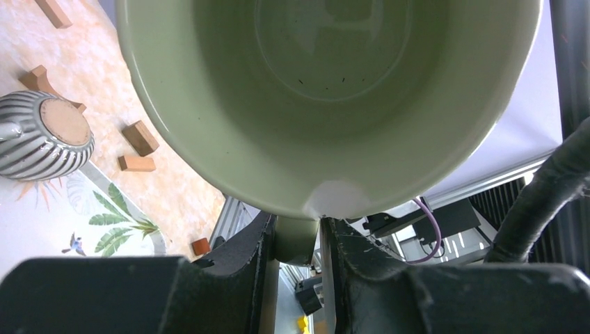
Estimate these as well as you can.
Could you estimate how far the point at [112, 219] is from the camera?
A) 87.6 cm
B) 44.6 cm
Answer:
B
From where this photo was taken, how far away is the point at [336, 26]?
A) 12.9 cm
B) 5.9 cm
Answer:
A
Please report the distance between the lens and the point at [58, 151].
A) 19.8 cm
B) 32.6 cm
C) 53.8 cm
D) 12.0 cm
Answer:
B
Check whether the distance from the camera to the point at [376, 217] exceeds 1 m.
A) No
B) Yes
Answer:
A
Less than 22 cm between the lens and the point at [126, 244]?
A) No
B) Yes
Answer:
A
